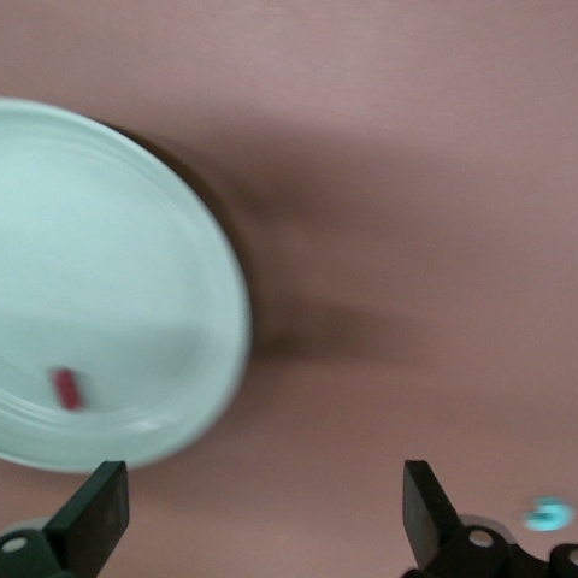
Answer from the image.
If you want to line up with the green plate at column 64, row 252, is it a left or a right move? Left.
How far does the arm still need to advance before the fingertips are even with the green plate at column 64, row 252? 8.0 cm.
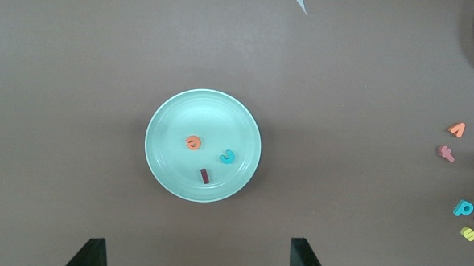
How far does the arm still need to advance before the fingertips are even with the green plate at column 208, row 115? 38.3 cm.
